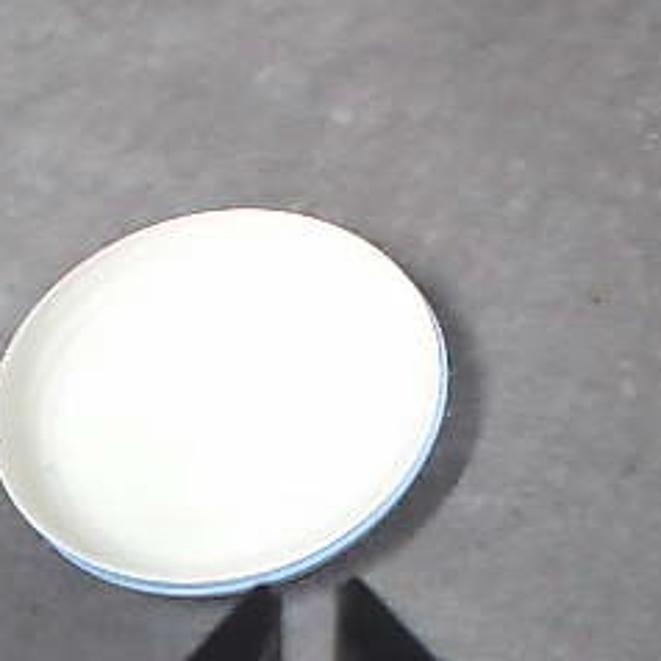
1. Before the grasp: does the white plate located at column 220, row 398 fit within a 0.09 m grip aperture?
No.
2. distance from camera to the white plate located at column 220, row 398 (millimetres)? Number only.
571
